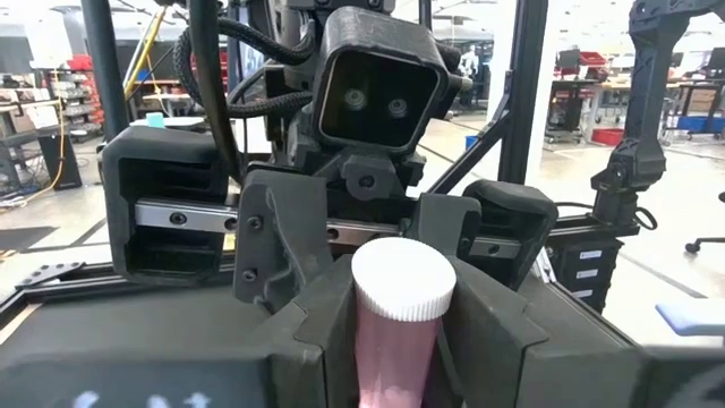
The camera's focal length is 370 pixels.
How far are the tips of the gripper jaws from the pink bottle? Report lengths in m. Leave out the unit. 0.018
